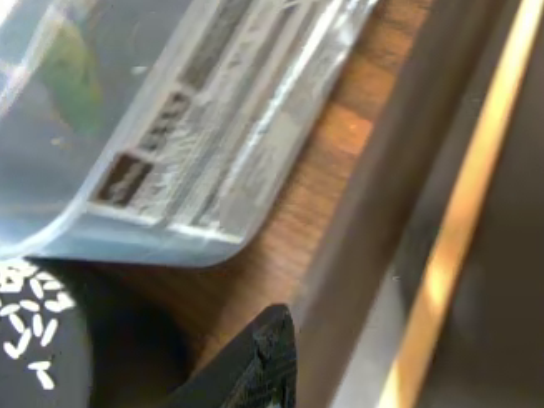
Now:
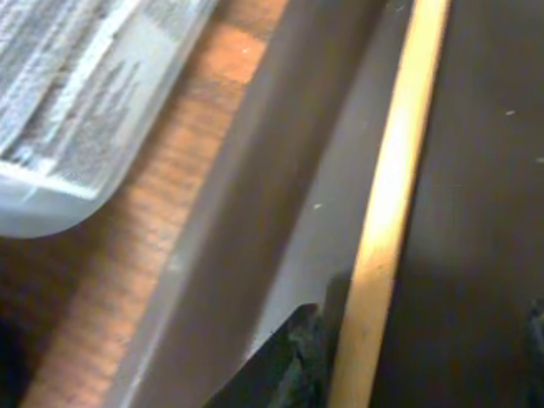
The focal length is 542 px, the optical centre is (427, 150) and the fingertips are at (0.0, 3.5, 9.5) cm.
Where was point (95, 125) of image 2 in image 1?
[245, 194]
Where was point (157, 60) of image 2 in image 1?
[287, 141]
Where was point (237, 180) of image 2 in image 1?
[348, 235]
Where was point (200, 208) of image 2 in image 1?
[320, 254]
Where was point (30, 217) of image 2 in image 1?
[201, 257]
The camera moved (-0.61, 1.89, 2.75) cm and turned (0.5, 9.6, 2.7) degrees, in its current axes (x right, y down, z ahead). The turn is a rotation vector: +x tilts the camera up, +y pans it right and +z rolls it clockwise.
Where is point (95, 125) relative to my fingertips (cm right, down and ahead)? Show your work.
Match in image 1: (245, 194)
Lens distortion: small
Corrected for the turn = (245, 194) rotated by (-0.5, -9.6, -2.7) degrees = (139, 214)
Parallax in y = 214 − 125 = 89 px
Pixels from centre = 214 − 150 = 64 px
Depth = (focal length × move down − pixels from centre × move ahead) / parallax = (542 × 1.89 − 64 × 2.75) / 89 = (1024.38 − 176) / 89 = 848.38 / 89 = 9.5 cm
Right of the camera = (x − centre x) × depth / focal length = (95 − 427) × 9.5 / 542 = -5.8 cm
Down from the camera = (y − centre y) × depth / focal length = (125 − 150) × 9.5 / 542 = -0.4 cm
From the fingertips = (right, down, depth) − fingertips = (-5.8, -0.4, 9.5) − (0.0, 3.5, 9.5) = (-5.8, -3.9, 0.0) cm
Between the fingers? no
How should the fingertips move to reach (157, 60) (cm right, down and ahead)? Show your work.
Match in image 1: (287, 141)
Lens distortion: small
Corrected for the turn = (287, 141) rotated by (-0.5, -9.6, -2.7) degrees = (185, 155)
Parallax in y = 155 − 60 = 95 px
Pixels from centre = 155 − 150 = 5 px
Depth = (focal length × move down − pixels from centre × move ahead) / parallax = (542 × 1.89 − 5 × 2.75) / 95 = (1024.38 − 13.75) / 95 = 1010.63 / 95 = 10.6 cm
Right of the camera = (x − centre x) × depth / focal length = (157 − 427) × 10.6 / 542 = -5.3 cm
Down from the camera = (y − centre y) × depth / focal length = (60 − 150) × 10.6 / 542 = -1.8 cm
From the fingertips = (right, down, depth) − fingertips = (-5.3, -1.8, 10.6) − (0.0, 3.5, 9.5) = (-5.3, -5.3, 1.1) cm
Between the fingers? no
